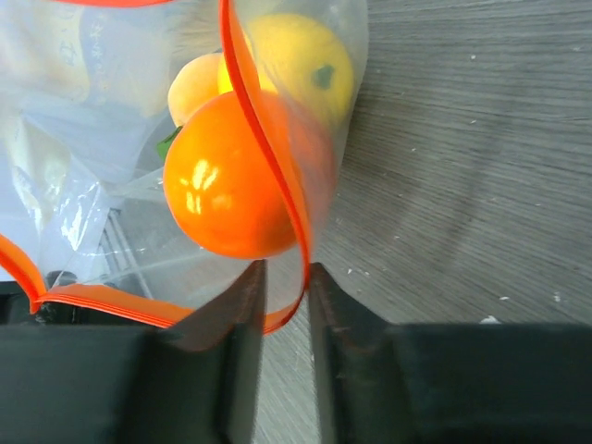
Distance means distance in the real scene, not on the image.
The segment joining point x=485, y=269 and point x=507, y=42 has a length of 11 centimeters.
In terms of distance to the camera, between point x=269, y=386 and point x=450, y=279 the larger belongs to point x=269, y=386.
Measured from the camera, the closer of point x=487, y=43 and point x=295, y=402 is point x=487, y=43.
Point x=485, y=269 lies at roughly 16 centimeters from the camera.
